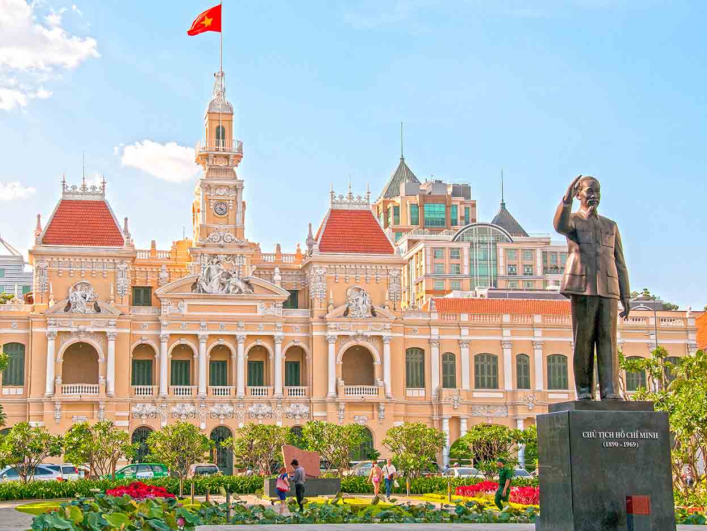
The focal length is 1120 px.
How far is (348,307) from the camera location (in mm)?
58687

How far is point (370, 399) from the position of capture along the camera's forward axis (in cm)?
5781

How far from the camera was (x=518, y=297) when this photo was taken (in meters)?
74.8

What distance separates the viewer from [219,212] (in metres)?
58.8

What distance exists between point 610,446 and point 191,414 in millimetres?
42549

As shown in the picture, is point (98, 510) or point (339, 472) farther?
point (339, 472)

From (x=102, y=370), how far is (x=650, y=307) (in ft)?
125

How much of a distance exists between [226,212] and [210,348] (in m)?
7.23

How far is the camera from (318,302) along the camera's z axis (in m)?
59.0

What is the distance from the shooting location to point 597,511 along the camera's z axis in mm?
15185

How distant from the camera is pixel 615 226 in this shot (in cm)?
1680

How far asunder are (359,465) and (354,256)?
1313 cm

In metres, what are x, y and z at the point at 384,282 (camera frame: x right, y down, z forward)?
(1.66, 0.88, 59.82)

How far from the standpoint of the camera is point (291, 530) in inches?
788

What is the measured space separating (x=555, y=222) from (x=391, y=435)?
33739 mm

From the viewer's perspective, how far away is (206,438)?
150 ft

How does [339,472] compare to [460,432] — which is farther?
[460,432]

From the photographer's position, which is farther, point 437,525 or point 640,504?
point 437,525

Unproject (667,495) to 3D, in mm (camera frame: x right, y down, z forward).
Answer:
(4329, 3173, 15421)

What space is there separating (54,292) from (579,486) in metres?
44.8

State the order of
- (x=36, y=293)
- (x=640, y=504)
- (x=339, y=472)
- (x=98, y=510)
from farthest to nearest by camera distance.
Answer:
(x=36, y=293), (x=339, y=472), (x=98, y=510), (x=640, y=504)

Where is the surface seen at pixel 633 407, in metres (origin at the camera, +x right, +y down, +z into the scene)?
(3.89, 1.97, 15.56)

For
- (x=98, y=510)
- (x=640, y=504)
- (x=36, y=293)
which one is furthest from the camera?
(x=36, y=293)
